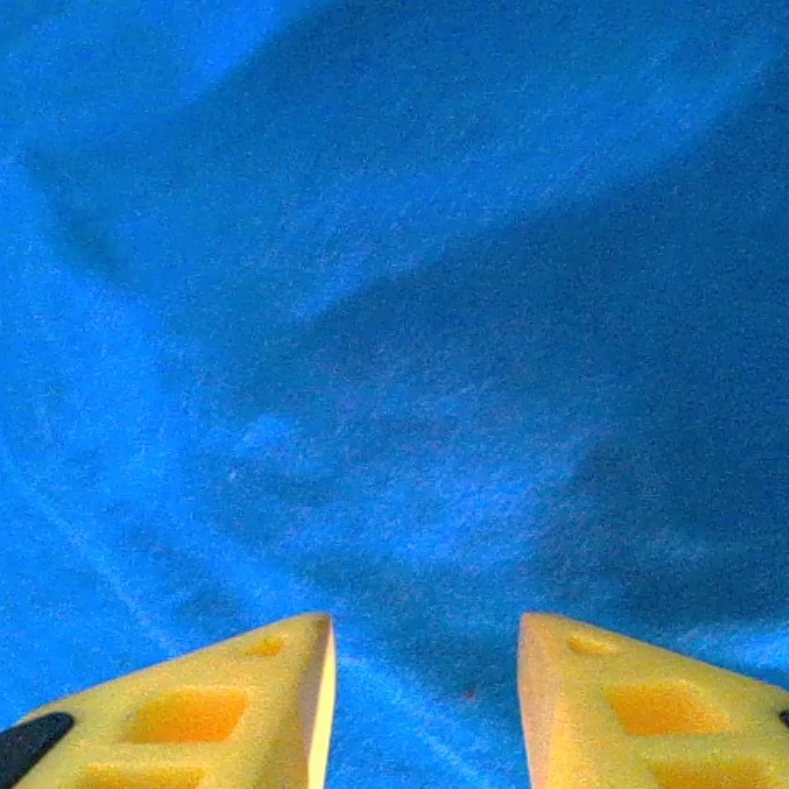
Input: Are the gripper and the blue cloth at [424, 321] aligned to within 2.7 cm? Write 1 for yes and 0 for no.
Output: 0
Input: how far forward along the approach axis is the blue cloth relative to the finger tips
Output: approx. 2.4 cm
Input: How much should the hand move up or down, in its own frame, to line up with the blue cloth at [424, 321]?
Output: 4.1 cm up
